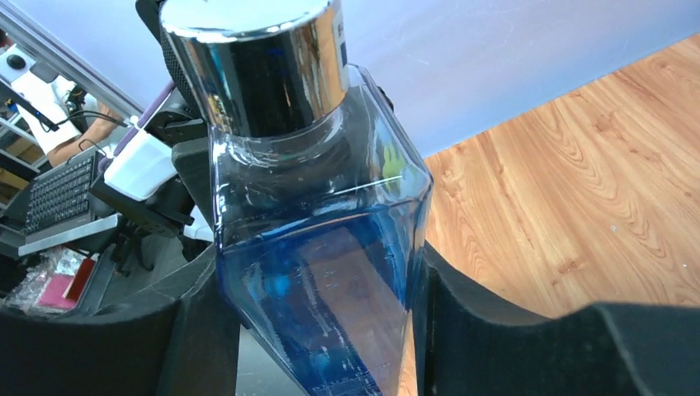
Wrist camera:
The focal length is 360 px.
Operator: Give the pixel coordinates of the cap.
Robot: (256,58)
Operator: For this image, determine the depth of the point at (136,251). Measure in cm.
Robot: The distance from the camera to the point at (136,251) is 309.8 cm.
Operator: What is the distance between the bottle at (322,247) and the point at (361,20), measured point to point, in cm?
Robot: The bottle at (322,247) and the point at (361,20) are 58.6 cm apart.
